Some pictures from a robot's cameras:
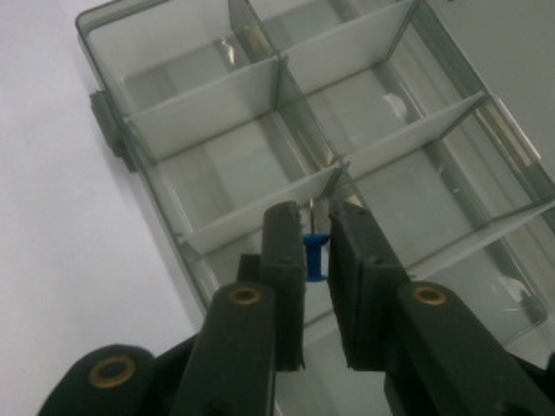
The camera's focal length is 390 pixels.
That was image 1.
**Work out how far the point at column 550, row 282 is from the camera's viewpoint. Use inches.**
Approx. 6.8 in

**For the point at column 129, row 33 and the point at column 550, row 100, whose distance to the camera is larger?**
The point at column 550, row 100

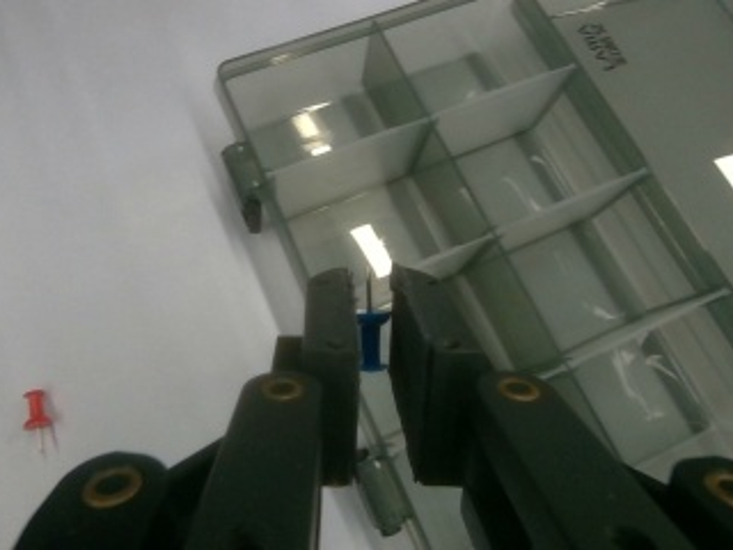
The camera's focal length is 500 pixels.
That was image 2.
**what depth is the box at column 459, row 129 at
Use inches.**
Approx. 7.8 in

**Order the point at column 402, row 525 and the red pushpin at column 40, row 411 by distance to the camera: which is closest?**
The point at column 402, row 525

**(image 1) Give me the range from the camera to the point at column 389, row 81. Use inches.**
Approx. 7.5 in

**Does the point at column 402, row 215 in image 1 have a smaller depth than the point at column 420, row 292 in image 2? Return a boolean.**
False

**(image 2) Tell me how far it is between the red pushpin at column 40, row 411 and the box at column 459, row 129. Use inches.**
Approx. 7.5 in

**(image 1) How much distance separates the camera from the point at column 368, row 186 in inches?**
Approx. 7.0 in

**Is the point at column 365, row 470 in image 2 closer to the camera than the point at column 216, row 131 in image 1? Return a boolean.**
True

